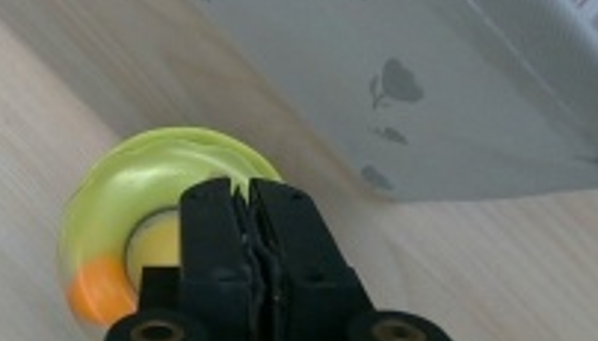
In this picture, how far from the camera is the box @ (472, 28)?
19.7 centimetres
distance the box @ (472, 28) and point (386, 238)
18.6 centimetres
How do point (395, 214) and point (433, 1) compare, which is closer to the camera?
point (433, 1)
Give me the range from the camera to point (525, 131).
21.9 centimetres
